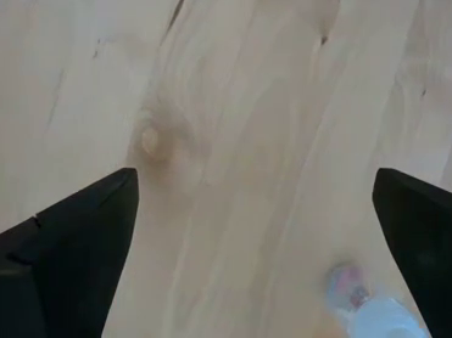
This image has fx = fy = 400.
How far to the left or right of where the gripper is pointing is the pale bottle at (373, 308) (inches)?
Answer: 2.6 in to the right
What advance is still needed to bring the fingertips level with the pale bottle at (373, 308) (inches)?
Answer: approximately 2.1 in
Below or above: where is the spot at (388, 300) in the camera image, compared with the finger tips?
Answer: below
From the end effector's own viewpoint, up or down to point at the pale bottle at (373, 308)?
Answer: down
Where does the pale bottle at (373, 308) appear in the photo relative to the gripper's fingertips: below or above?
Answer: below
